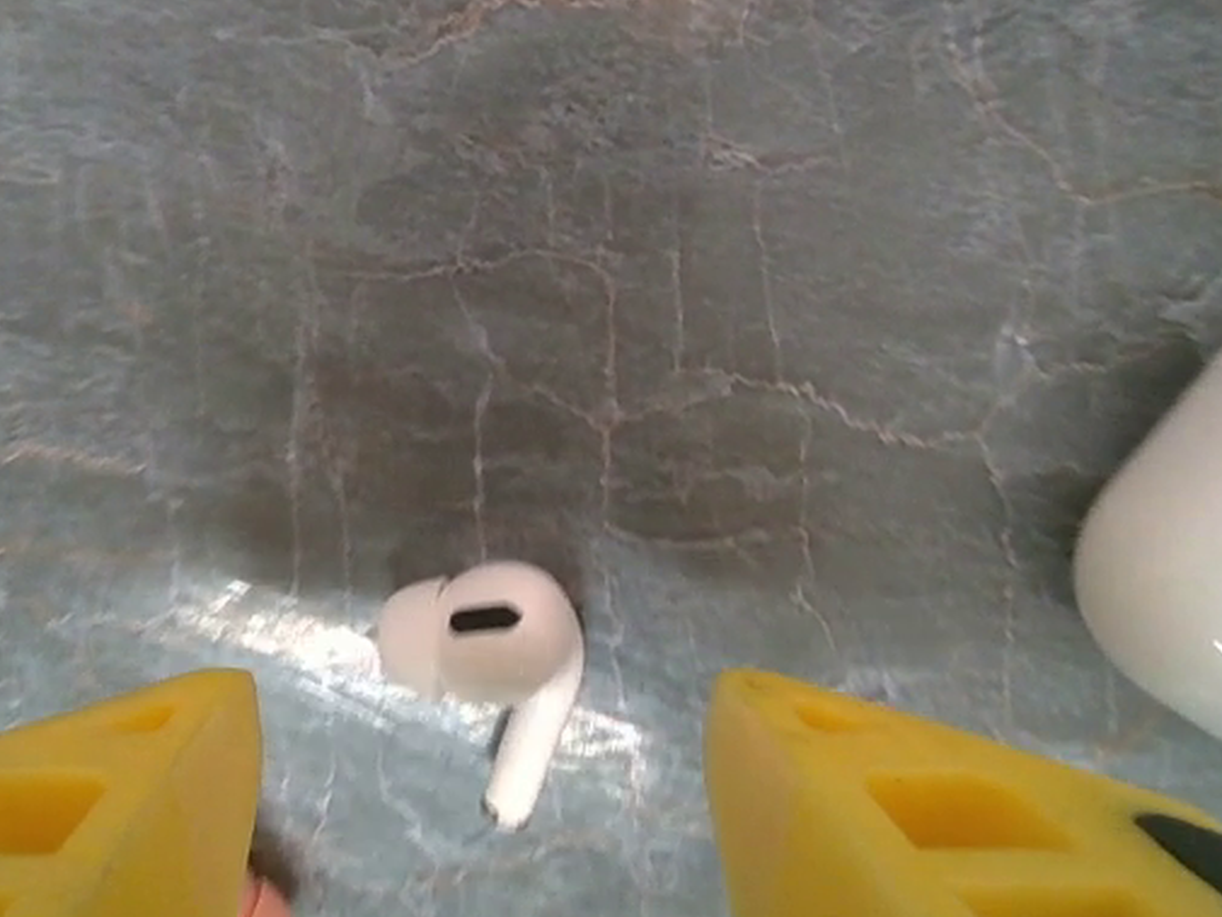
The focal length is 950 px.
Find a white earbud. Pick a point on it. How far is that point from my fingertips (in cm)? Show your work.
Where the fingertips would meet: at (482, 710), depth ≈ 9.3 cm
White earbud: at (487, 635), depth ≈ 10.0 cm
Ahead = object depth - fingertip depth = 10.0 - 9.3 = 0.7 cm
Right of the fingertips ≈ 0.1 cm
Down from the fingertips ≈ -0.6 cm
Straight-line distance = √(ahead² + right² + down²) = √(0.7² + 0.1² + (-0.6)²) = 0.9 cm
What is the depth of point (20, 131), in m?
0.10
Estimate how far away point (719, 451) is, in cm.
10.6
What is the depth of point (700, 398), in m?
0.10
